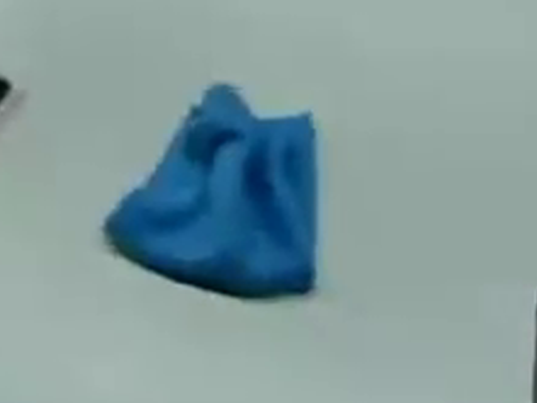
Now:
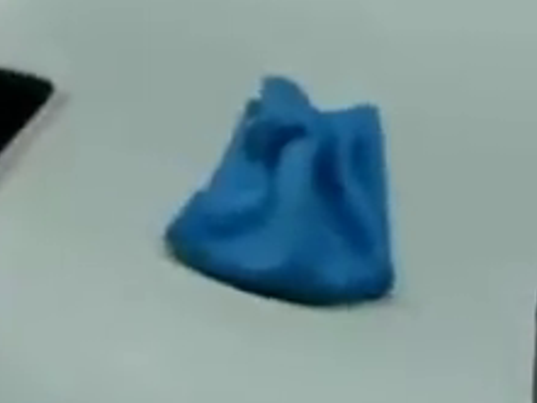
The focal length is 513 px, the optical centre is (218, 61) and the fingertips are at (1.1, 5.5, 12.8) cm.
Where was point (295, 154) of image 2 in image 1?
[227, 156]
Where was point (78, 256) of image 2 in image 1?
[25, 244]
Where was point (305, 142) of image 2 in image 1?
[237, 146]
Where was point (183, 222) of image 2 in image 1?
[122, 215]
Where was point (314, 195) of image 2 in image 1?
[244, 194]
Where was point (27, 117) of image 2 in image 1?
out of view
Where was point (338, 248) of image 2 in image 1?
[264, 244]
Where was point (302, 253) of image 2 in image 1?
[231, 248]
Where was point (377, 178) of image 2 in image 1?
[308, 181]
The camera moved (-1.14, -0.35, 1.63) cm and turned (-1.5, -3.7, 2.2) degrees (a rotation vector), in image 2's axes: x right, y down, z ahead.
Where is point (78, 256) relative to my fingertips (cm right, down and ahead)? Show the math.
In image 1: (25, 244)
Lens distortion: too large to triangulate
Estimated depth: about 21.7 cm
Right of the camera: about -6.4 cm
Down from the camera: about 8.9 cm
From the fingertips = (right, down, depth) - fingertips = (-6.4, 8.9, 21.7) - (1.1, 5.5, 12.8) = (-7.5, 3.4, 8.9) cm
Would the fingertips close on that exact spot? no
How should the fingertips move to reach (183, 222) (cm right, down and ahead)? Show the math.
In image 1: (122, 215)
Lens distortion: too large to triangulate
Estimated depth: about 21.5 cm
Right of the camera: about -1.5 cm
Down from the camera: about 7.0 cm
From the fingertips = (right, down, depth) - fingertips = (-1.5, 7.0, 21.5) - (1.1, 5.5, 12.8) = (-2.6, 1.5, 8.7) cm
Would the fingertips close on that exact spot? no
